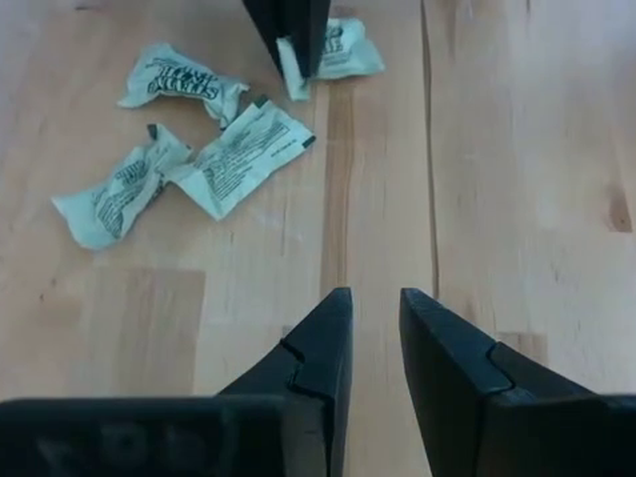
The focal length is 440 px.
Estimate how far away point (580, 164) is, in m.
0.192
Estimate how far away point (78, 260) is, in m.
0.163
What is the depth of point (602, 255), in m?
0.178
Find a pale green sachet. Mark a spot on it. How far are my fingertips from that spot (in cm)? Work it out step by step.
Where the fingertips would meet: at (385, 312), depth ~ 10.9 cm
Pale green sachet: at (99, 211), depth ~ 16.6 cm
Forward = object depth - fingertip depth = 16.6 - 10.9 = 5.7 cm
Right of the fingertips ~ -10.4 cm
Down from the fingertips ~ -2.9 cm
Distance = sqrt(forward**2 + right**2 + down**2) = sqrt(5.7**2 + (-10.4)**2 + (-2.9)**2) = 12.2 cm
